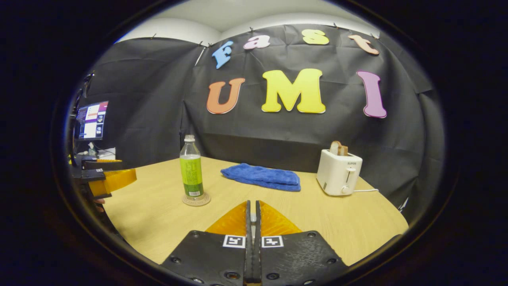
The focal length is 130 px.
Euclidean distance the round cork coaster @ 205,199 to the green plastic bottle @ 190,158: 157 millimeters
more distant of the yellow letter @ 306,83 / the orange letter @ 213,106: The orange letter
